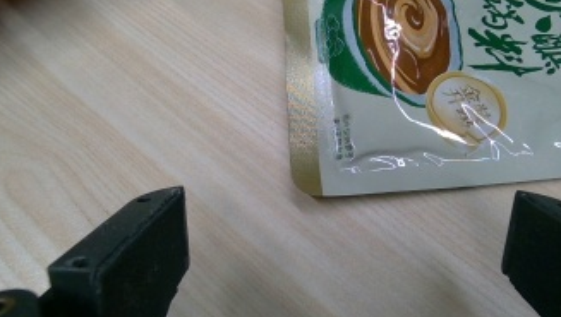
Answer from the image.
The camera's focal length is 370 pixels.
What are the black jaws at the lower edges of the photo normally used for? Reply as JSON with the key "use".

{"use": "gripping and holding objects"}

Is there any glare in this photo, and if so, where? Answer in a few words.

Yes, on the shiny packet

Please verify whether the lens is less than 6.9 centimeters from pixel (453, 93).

No

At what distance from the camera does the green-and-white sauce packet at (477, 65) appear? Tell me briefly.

Somewhere near 13.6 centimeters.

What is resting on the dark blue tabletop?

The tabletop is not dark blue but pale wood-grain, and a packet with green print and a brown swirl picture is lying on it.

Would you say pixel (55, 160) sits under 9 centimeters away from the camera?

No

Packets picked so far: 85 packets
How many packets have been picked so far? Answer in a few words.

85 packets

